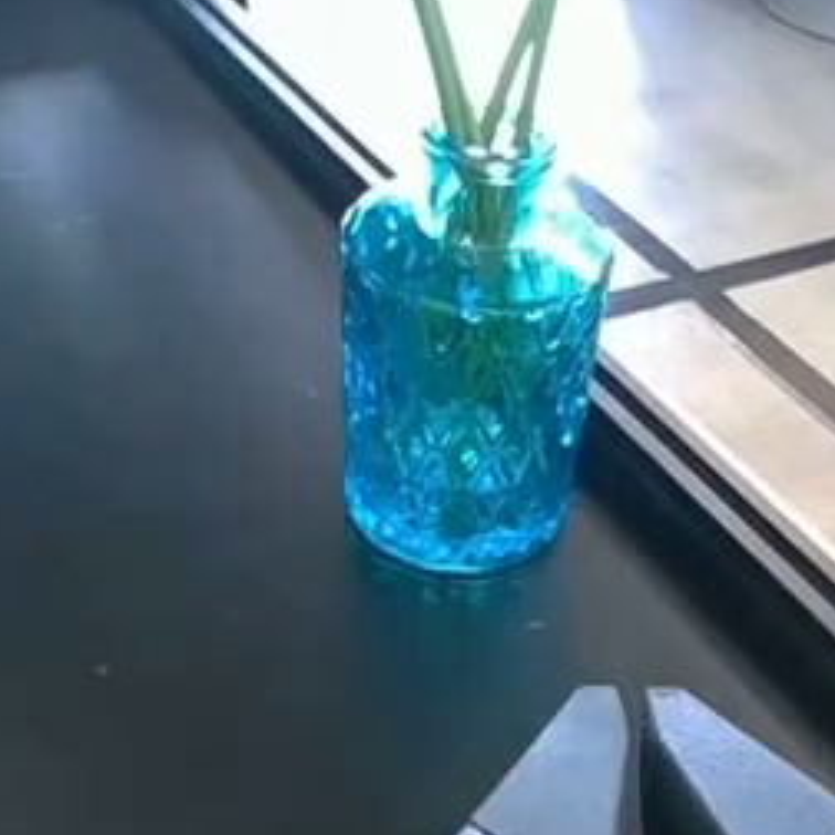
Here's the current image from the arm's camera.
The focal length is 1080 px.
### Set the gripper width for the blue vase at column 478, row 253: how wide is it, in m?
Approx. 0.059 m.

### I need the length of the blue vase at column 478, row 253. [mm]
Approx. 104 mm.

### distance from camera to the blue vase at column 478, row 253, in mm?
Approx. 237 mm.

